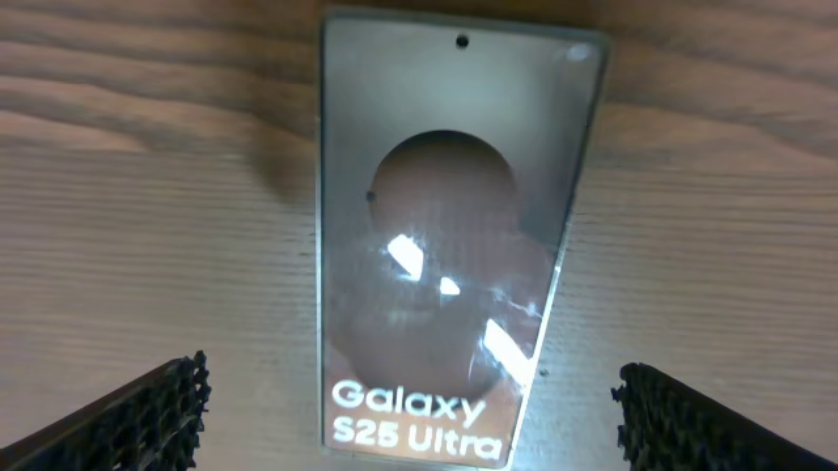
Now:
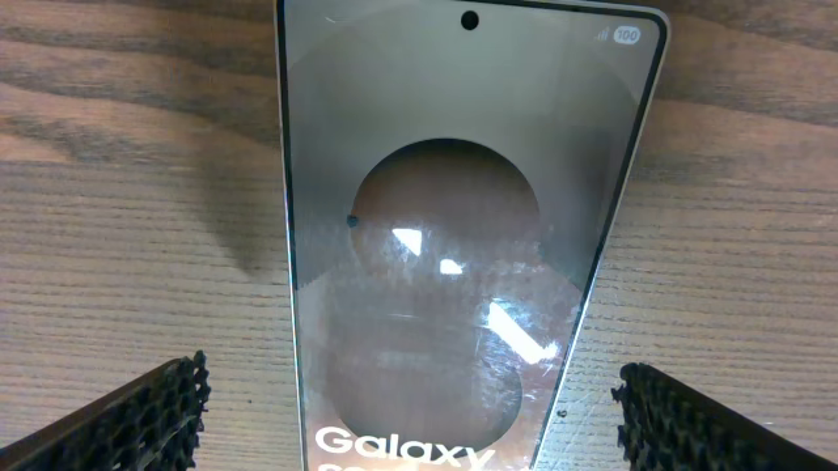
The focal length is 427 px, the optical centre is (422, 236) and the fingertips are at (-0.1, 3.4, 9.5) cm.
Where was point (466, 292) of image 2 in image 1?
[461, 257]
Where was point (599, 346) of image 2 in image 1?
[572, 310]
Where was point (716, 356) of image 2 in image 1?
[671, 320]
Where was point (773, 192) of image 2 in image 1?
[704, 178]
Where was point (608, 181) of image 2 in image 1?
[573, 167]
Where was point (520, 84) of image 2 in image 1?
[501, 90]
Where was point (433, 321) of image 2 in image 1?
[433, 282]
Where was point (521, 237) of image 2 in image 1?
[503, 210]
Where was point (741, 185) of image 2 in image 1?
[679, 171]
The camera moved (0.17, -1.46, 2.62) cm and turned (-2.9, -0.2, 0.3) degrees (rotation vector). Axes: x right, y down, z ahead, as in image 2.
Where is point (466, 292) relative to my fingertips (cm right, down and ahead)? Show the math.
Same point in image 1: (461, 257)
Lens distortion: small
Corrected for the turn = (461, 257) rotated by (2.9, 0.2, -0.3) degrees = (463, 235)
Shift in y = 235 - 292 = -57 px
Pixels from centre = 235 - 236 = -1 px
Depth = (focal length × move down - pixels from centre × move ahead) / shift = (427 × (-1.46) - (-1) × 2.62) / (-57) = (-623.42 - (-2.62)) / (-57) = -620.8 / (-57) = 10.9 cm
Right of the camera = (x - centre x) × depth / focal length = (466 - 422) × 10.9 / 427 = 1.1 cm
Down from the camera = (y - centre y) × depth / focal length = (292 - 236) × 10.9 / 427 = 1.4 cm
Offset = (right, down, depth) - fingertips = (1.1, 1.4, 10.9) - (-0.1, 3.4, 9.5) = (1.2, -2.0, 1.4) cm
Between the fingers? no
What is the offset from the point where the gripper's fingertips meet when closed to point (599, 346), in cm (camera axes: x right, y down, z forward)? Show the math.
Same point in image 1: (572, 310)
Lens distortion: small
Corrected for the turn = (572, 310) rotated by (2.9, 0.2, -0.3) degrees = (573, 287)
Shift in y = 287 - 346 = -59 px
Pixels from centre = 287 - 236 = 51 px
Depth = (focal length × move down - pixels from centre × move ahead) / shift = (427 × (-1.46) - 51 × 2.62) / (-59) = (-623.42 - 133.62) / (-59) = -757.04 / (-59) = 12.8 cm
Right of the camera = (x - centre x) × depth / focal length = (599 - 422) × 12.8 / 427 = 5.3 cm
Down from the camera = (y - centre y) × depth / focal length = (346 - 236) × 12.8 / 427 = 3.3 cm
Offset = (right, down, depth) - fingertips = (5.3, 3.3, 12.8) - (-0.1, 3.4, 9.5) = (5.4, -0.1, 3.3) cm
Between the fingers? no
